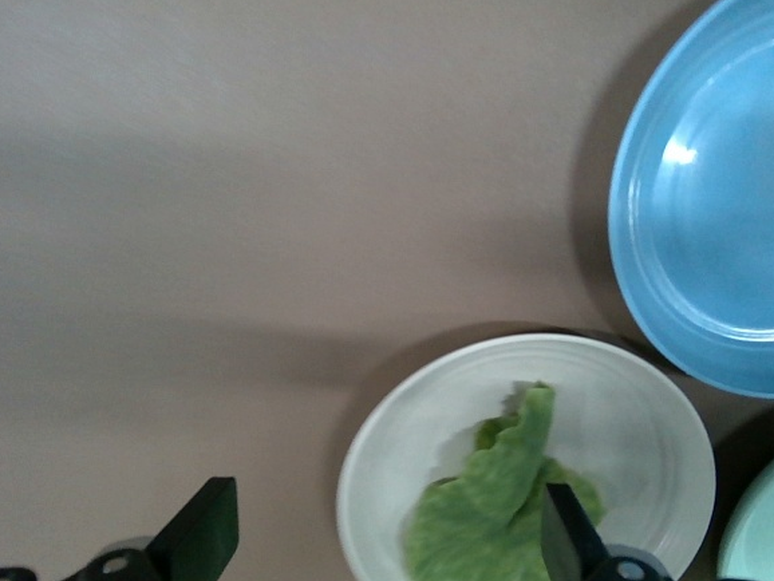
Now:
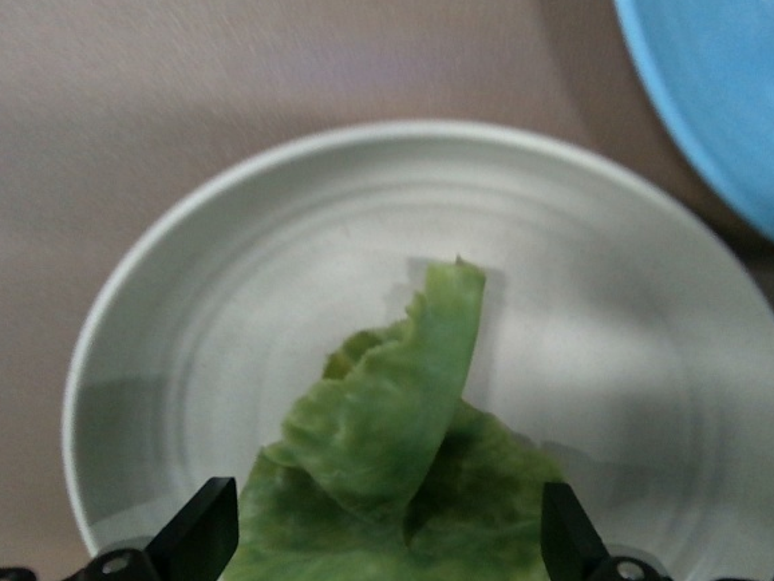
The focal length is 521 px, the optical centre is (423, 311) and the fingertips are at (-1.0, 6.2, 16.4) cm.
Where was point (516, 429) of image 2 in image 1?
[568, 463]
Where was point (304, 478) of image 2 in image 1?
[460, 499]
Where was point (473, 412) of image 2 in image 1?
[547, 459]
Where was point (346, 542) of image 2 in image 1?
[476, 534]
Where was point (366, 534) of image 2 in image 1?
[489, 528]
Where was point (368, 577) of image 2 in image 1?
[485, 555]
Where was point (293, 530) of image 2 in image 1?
[448, 530]
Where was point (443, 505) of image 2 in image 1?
[531, 509]
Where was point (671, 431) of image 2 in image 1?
[651, 462]
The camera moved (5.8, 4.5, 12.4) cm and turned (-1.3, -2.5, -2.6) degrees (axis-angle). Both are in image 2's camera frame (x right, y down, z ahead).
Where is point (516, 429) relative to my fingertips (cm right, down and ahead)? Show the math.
In image 1: (568, 463)
Lens distortion: small
Without the rotation = (568, 463) rotated by (1.3, 2.5, 2.6) degrees = (585, 459)
Shift in x = 585 - 516 = 69 px
Pixels from centre = 585 - 423 = 162 px
Depth = (focal length * move right - pixels from centre * move ahead) / shift = (521 * 5.8 - 162 * 12.4) / 69 = (3021.8 - 2008.8) / 69 = 1013 / 69 = 14.7 cm
Right of the camera = (x - centre x) * depth / focal length = (516 - 423) * 14.7 / 521 = 2.6 cm
Down from the camera = (y - centre y) * depth / focal length = (429 - 311) * 14.7 / 521 = 3.3 cm
Offset = (right, down, depth) - fingertips = (2.6, 3.3, 14.7) - (-1.0, 6.2, 16.4) = (3.6, -2.9, -1.7) cm
Between the fingers? no
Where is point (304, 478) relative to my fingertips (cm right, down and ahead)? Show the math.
In image 1: (460, 499)
Lens distortion: small
Without the rotation = (460, 499) rotated by (1.3, 2.5, 2.6) degrees = (474, 488)
Shift in x = 474 - 304 = 170 px
Pixels from centre = 474 - 423 = 51 px
Depth = (focal length * move right - pixels from centre * move ahead) / shift = (521 * 5.8 - 51 * 12.4) / 170 = (3021.8 - 632.4) / 170 = 2389.4 / 170 = 14.1 cm
Right of the camera = (x - centre x) * depth / focal length = (304 - 423) * 14.1 / 521 = -3.2 cm
Down from the camera = (y - centre y) * depth / focal length = (478 - 311) * 14.1 / 521 = 4.5 cm
Offset = (right, down, depth) - fingertips = (-3.2, 4.5, 14.1) - (-1.0, 6.2, 16.4) = (-2.2, -1.7, -2.3) cm
Between the fingers? no
